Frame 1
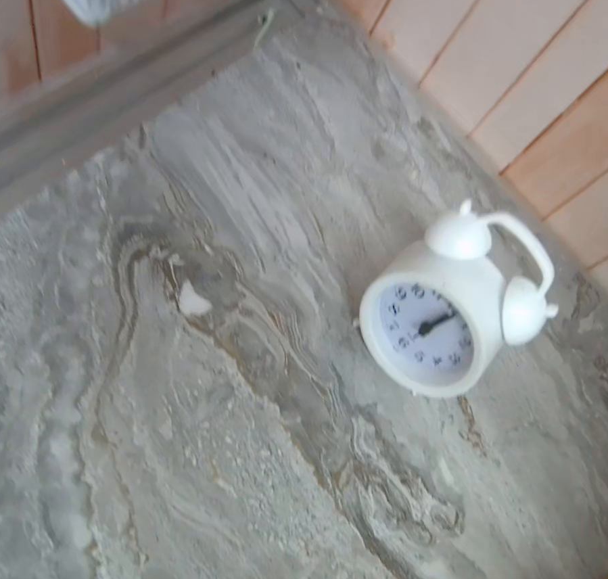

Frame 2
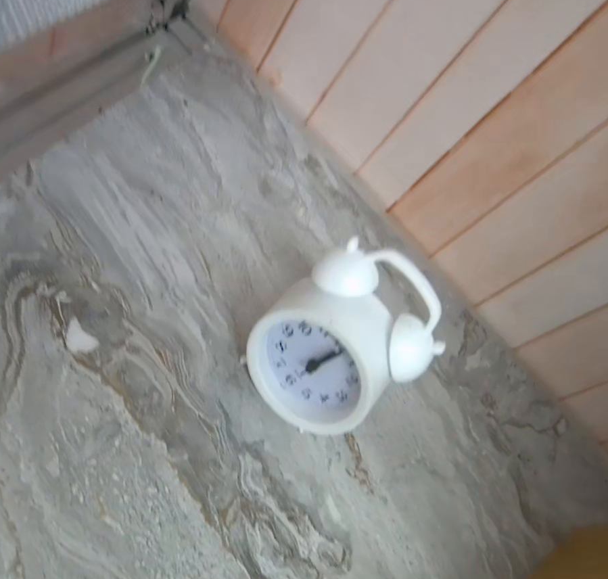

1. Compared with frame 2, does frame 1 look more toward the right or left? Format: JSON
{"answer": "left"}
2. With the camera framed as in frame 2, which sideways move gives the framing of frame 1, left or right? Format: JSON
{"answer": "left"}
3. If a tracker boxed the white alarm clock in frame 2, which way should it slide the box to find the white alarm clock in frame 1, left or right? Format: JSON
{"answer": "right"}
